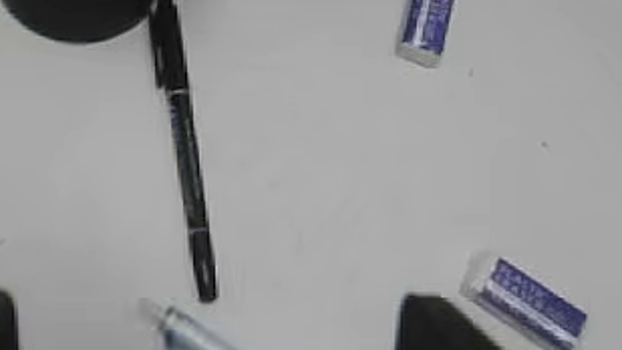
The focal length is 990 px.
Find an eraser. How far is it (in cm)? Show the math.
Position in the image: (494, 286)
Endpoints: (511, 323), (537, 283)
Span in pixels = √((537 − 511)² + (323 − 283)²) = 48 px
Actual span ≈ 1.9 cm
Depth = focal length × actual span / span in pixels = 990 × 1.9 / 48 = 39.2 cm
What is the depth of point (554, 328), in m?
0.39
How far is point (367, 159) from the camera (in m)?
0.43
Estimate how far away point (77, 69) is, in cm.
42.5
